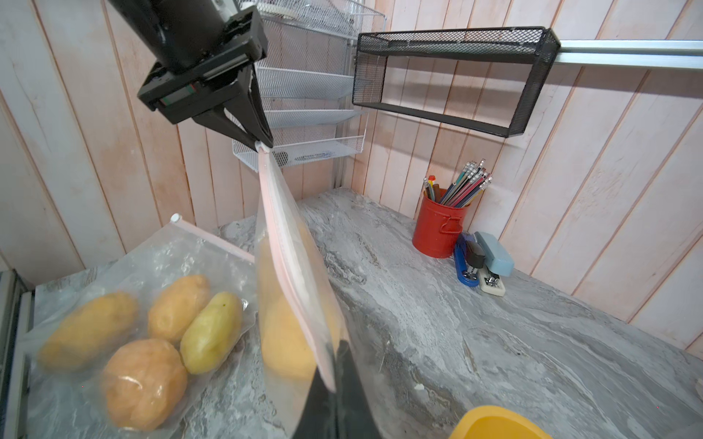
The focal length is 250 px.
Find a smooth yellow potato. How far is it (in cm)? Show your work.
Position in the image: (91, 331)
Endpoints: (74, 310), (101, 353)
Size in the image = sqrt((101 - 74)^2 + (353 - 310)^2) = 51 px
Physical size: about 5.8 cm
Distance from the camera = focal length * physical size / size in the image = 250 * 5.8 / 51 = 28.4 cm
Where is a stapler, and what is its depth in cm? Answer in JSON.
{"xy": [499, 264], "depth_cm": 44.1}
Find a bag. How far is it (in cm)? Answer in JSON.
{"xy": [169, 307], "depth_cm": 29.9}
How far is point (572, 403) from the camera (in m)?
0.307
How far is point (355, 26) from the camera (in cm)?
59.4
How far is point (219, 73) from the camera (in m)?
0.178
